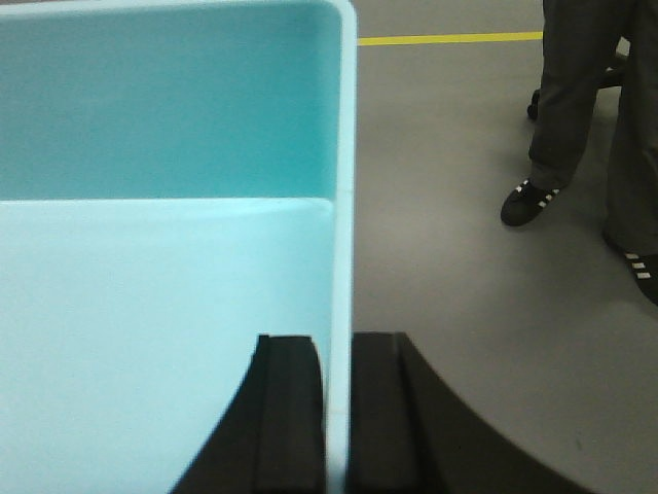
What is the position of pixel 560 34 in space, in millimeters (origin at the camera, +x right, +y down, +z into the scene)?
(518, -438, 1149)

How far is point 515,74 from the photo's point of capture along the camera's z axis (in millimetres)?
1877

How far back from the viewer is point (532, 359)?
1204mm

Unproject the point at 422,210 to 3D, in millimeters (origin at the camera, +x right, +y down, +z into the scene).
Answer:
(279, -59, 1523)

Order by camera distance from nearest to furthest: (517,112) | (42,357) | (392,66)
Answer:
(42,357) < (517,112) < (392,66)

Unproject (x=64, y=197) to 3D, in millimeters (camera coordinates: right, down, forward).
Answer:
(-140, -17, 271)

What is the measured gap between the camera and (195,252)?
0.788 ft

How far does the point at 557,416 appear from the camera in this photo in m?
1.119

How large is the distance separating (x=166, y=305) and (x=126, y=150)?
7.2 centimetres

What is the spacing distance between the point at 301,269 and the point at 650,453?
113.5 centimetres

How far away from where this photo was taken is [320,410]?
91mm

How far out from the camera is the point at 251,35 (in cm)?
19.4

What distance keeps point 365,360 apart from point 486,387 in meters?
1.177

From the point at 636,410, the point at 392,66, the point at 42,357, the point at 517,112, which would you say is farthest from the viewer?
the point at 392,66

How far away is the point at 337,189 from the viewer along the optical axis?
5.57 inches

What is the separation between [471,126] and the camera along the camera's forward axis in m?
1.734

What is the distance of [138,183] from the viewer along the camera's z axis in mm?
253

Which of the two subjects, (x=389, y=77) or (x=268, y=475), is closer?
(x=268, y=475)

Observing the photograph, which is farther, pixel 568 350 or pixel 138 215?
pixel 568 350

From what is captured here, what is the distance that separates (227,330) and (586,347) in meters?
1.202

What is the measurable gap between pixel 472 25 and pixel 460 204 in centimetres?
96.4

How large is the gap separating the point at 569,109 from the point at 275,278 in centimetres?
125.2
